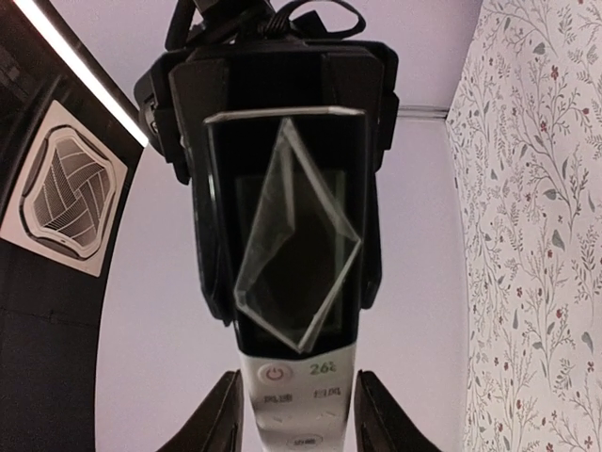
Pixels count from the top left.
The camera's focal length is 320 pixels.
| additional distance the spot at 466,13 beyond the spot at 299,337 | 43.9cm |
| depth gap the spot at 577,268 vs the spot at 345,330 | 19.4cm |
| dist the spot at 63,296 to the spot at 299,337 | 202.6cm |
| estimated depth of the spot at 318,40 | 11.4cm |
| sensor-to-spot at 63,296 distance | 150.0cm |
